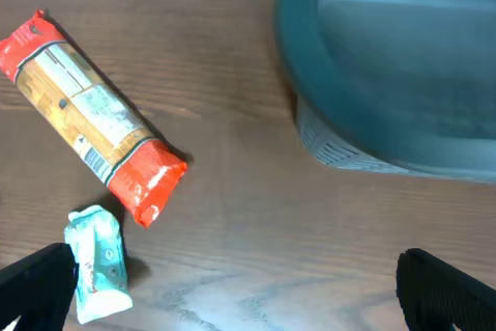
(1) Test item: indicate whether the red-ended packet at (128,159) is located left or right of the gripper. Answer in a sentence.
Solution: I'm going with left.
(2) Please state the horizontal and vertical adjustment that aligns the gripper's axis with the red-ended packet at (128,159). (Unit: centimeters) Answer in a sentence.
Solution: The gripper should go 11.9cm left and 10.8cm down.
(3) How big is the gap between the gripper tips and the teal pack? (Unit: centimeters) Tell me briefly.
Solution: 30.7cm from the fingertips.
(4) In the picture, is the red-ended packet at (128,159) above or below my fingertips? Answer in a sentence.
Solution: The red-ended packet at (128,159) appears above the fingertips in the picture.
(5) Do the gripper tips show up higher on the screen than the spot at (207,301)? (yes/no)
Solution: Yes.
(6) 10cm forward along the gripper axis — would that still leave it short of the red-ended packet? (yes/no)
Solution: yes
